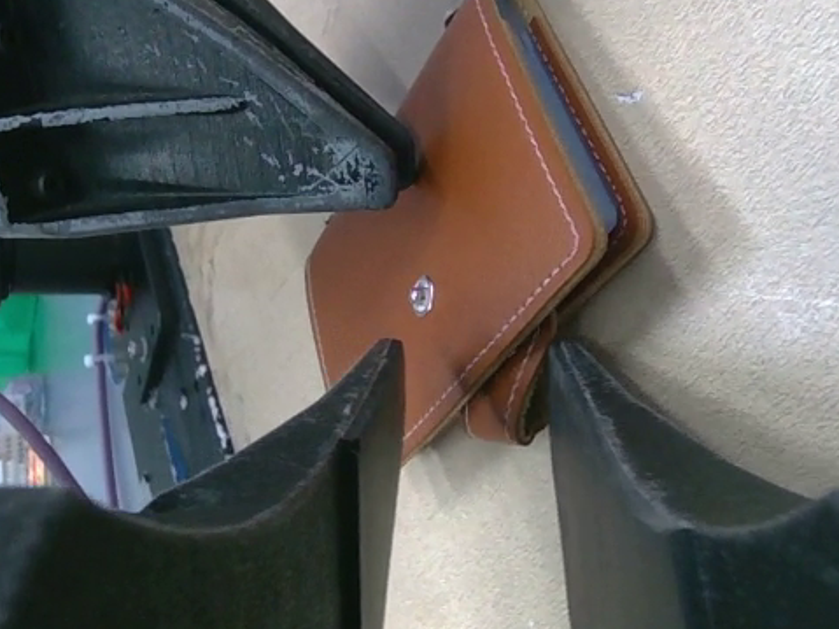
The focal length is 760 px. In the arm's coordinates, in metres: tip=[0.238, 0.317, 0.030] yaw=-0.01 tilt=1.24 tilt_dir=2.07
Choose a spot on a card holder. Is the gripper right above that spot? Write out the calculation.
Card holder: pixel (454, 270)
Spot straight below the gripper: (478, 351)
Gap right in the picture ≈ -0.009 m
Gap up in the picture ≈ 0.017 m
Picture right, in the arm's axes = (cos(yaw), sin(yaw)) = (cos(-0.01), sin(-0.01)) = (1.000, -0.010)
Picture up, in the arm's axes = (-sin(yaw), cos(yaw)) = (0.010, 1.000)
Move = gap right * picture right + gap up * picture up = -0.009 * (1.000, -0.010) + 0.017 * (0.010, 1.000) = (-0.009, 0.017) m
Target = tip + move = (0.238, 0.317) + (-0.009, 0.017) = (0.229, 0.334) m
Distance to move = sqrt((-0.009)^2 + 0.017^2) = 0.019 m
Lined up (within 0.02 m)? 0.019 < 0.02, so yes
